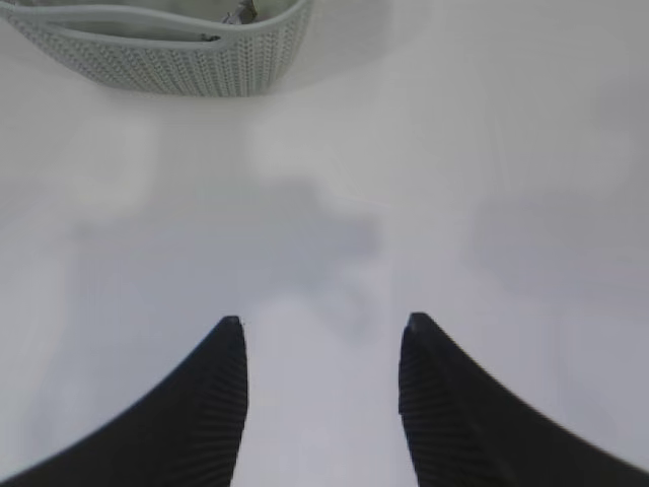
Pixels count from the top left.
TCP lateral offset to the basket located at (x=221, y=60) - 4 centimetres left
TCP advance needed to reach the basket - 14 centimetres
Up/down (gripper camera) from the gripper's centerline to the basket - up
